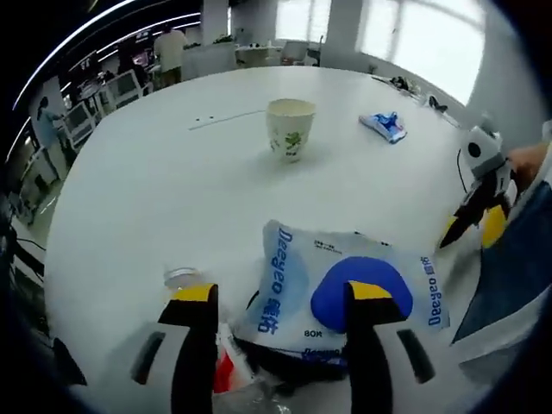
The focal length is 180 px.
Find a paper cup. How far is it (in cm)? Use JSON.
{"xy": [290, 116], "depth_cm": 20.2}
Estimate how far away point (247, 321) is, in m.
0.11
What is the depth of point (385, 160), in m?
0.30
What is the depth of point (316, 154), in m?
0.29
